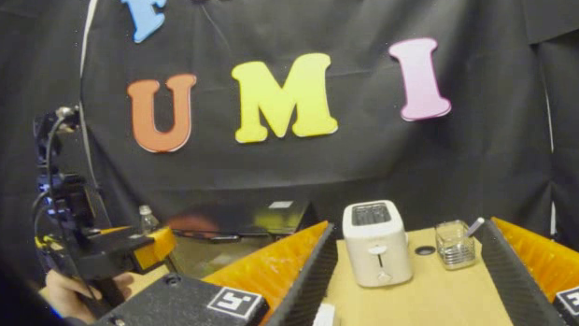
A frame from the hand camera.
Query: Point to the toaster, then give the depth in cm.
Result: (376, 242), 60 centimeters
Query: From the camera, how far is the surface at (381, 196)? Roughly is fine.
Result: 98 centimeters
Query: Locate any holder and estimate the distance from the camera (cm).
Result: (455, 244), 61 centimeters
Query: Determine the distance from the surface at (304, 175) to the surface at (531, 153). Roughly is fine.
Result: 81 centimeters
